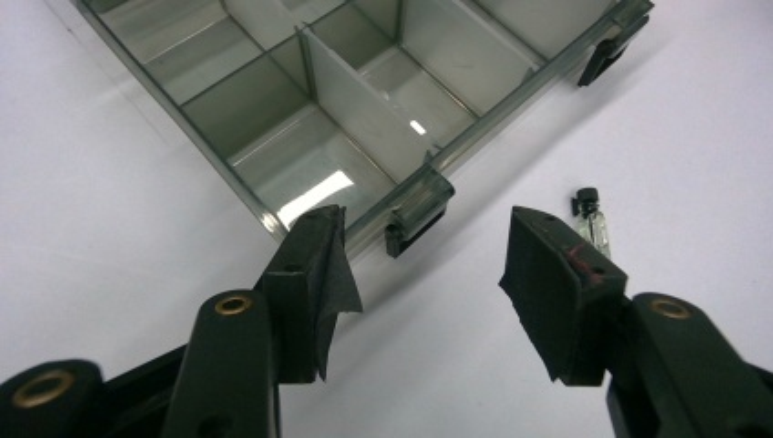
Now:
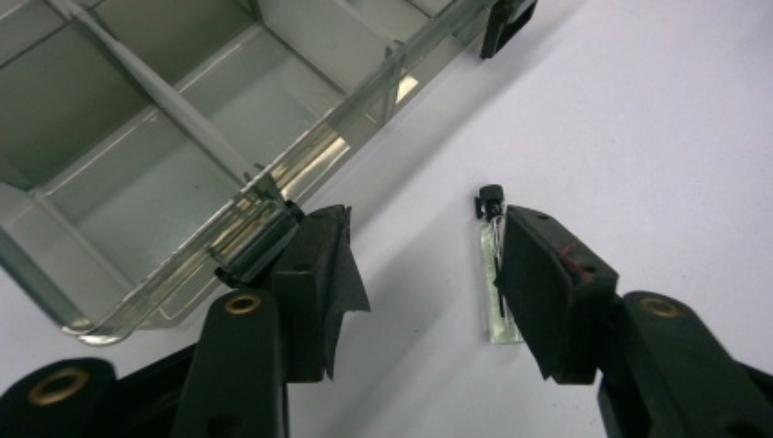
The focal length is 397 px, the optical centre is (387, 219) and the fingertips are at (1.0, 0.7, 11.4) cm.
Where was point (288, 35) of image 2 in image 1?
[422, 56]
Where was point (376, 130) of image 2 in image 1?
[492, 137]
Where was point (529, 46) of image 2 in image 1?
[618, 78]
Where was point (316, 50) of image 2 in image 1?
[446, 68]
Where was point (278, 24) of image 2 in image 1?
[414, 47]
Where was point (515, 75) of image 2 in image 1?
[605, 101]
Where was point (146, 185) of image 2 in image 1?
[306, 164]
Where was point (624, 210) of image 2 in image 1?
[699, 221]
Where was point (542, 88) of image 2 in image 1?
[628, 113]
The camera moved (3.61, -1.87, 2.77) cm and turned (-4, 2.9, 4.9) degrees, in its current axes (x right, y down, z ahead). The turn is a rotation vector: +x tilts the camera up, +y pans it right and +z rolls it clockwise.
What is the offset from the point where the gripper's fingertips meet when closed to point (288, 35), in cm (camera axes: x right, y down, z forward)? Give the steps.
Same point in image 1: (422, 56)
Lens distortion: small
Without the rotation = (422, 56) rotated by (4, -2.9, -4.9) degrees = (387, 21)
Disparity in x = 387 − 288 = 99 px
Pixels from centre = 387 − 387 = 0 px
Depth = (focal length × move right − pixels from centre × move ahead) ÷ disparity = (397 × 3.61 − 0 × 2.77) ÷ 99 = (1433.17 − 0) ÷ 99 = 1433.17 ÷ 99 = 14.5 cm
Right of the camera = (x − centre x) × depth ÷ focal length = (288 − 387) × 14.5 ÷ 397 = -3.6 cm
Down from the camera = (y − centre y) × depth ÷ focal length = (35 − 219) × 14.5 ÷ 397 = -6.7 cm
Offset = (right, down, depth) − fingertips = (-3.6, -6.7, 14.5) − (1.0, 0.7, 11.4) = (-4.6, -7.4, 3.1) cm
Would the fingertips close on that exact spot? no
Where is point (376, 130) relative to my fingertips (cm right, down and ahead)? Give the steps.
Same point in image 1: (492, 137)
Lens distortion: small
Without the rotation = (492, 137) rotated by (4, -2.9, -4.9) degrees = (464, 101)
Disparity in x = 464 − 376 = 88 px
Pixels from centre = 464 − 387 = 77 px
Depth = (focal length × move right − pixels from centre × move ahead) ÷ disparity = (397 × 3.61 − 77 × 2.77) ÷ 88 = (1433.17 − 213.29) ÷ 88 = 1219.88 ÷ 88 = 13.9 cm
Right of the camera = (x − centre x) × depth ÷ focal length = (376 − 387) × 13.9 ÷ 397 = -0.4 cm
Down from the camera = (y − centre y) × depth ÷ focal length = (130 − 219) × 13.9 ÷ 397 = -3.1 cm
Offset = (right, down, depth) − fingertips = (-0.4, -3.1, 13.9) − (1.0, 0.7, 11.4) = (-1.4, -3.8, 2.5) cm
Would the fingertips close on that exact spot? no
